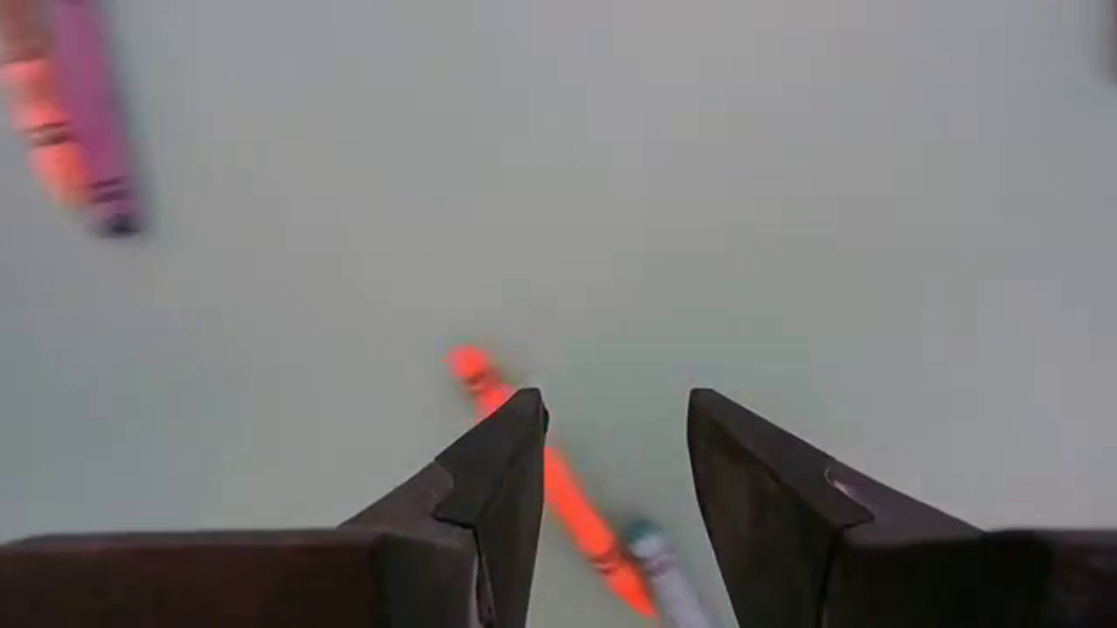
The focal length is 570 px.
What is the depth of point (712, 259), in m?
0.153
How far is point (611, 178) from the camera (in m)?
0.153
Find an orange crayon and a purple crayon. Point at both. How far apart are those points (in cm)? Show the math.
Orange crayon: pixel (475, 368), depth ~ 15.2 cm
Purple crayon: pixel (88, 86), depth ~ 14.9 cm
Offset in the image plane ~ 12.7 cm
Depth offset = 15.2 - 14.9 = 0.3 cm
Total distance = sqrt(offset in the image plane**2 + depth offset**2) = sqrt(12.7**2 + 0.3**2) = 12.7 cm
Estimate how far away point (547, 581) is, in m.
0.153
